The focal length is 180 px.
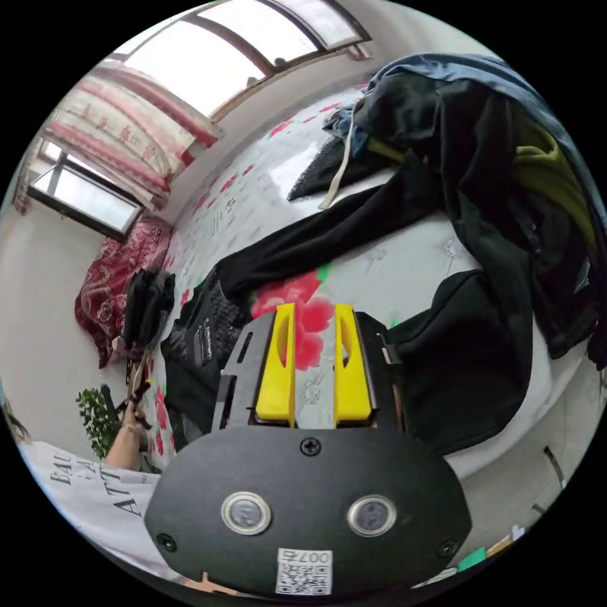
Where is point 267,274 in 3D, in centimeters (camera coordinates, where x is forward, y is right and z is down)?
(36.7, -7.9, -7.5)

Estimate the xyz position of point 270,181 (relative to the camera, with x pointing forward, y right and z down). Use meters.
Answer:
(0.563, -0.126, -0.482)

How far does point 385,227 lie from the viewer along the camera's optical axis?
267mm

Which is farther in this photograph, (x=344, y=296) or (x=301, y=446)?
(x=344, y=296)

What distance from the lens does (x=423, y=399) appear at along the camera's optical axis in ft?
0.558

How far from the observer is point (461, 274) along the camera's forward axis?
0.161m

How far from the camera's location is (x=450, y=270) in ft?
0.659

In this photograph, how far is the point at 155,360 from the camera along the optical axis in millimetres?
744

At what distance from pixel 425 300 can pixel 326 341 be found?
0.158 m

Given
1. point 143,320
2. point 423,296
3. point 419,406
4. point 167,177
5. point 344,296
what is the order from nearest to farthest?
point 419,406, point 423,296, point 344,296, point 143,320, point 167,177

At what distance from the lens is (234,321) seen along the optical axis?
386 millimetres

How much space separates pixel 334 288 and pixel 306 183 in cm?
33.1

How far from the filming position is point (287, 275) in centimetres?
35.4

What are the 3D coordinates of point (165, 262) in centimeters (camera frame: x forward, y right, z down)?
(117.6, -113.7, -39.4)

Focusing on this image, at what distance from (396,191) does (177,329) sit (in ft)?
2.635

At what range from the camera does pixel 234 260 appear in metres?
0.481

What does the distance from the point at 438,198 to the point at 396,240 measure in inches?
4.68

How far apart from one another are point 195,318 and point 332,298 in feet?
1.576

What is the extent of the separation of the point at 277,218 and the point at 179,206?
1730mm

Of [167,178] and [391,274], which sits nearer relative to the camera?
[391,274]

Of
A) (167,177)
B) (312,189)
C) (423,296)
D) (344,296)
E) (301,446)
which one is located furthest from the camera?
(167,177)

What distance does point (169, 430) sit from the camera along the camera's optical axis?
1.689 ft

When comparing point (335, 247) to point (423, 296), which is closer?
point (423, 296)
